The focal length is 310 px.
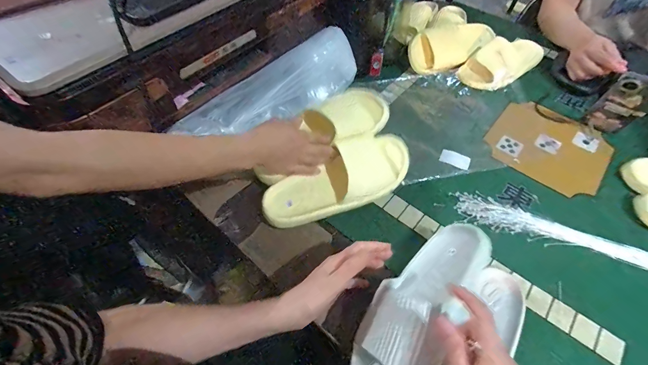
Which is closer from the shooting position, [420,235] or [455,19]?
[420,235]

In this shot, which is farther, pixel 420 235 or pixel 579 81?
pixel 579 81

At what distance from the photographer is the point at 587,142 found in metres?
0.649

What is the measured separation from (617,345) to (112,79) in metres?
0.731

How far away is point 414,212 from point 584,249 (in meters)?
0.269

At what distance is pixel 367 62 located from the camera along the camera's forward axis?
0.748m

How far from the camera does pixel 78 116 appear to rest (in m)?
0.390

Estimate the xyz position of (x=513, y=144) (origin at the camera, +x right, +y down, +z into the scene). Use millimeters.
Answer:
(393, -80, 647)

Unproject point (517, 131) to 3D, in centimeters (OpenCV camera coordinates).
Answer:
(41.6, -10.9, 67.0)

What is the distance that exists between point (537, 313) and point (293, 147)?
424 millimetres

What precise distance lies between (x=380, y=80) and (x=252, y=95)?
13.65 inches

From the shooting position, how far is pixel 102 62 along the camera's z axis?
1.207 feet

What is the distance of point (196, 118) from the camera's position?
518 mm

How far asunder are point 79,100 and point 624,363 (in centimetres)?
76.1

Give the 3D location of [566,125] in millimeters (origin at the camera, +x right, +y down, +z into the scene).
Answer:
(528, -124, 677)

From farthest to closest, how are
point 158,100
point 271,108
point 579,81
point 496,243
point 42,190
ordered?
1. point 579,81
2. point 271,108
3. point 496,243
4. point 158,100
5. point 42,190

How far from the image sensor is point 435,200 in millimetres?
556

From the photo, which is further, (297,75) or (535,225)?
(297,75)

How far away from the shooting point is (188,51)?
44.2 centimetres

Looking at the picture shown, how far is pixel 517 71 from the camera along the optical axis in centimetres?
73.6

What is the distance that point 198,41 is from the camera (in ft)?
1.467

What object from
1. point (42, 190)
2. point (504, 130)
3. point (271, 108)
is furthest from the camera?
point (504, 130)

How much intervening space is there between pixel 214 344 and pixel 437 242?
316 mm
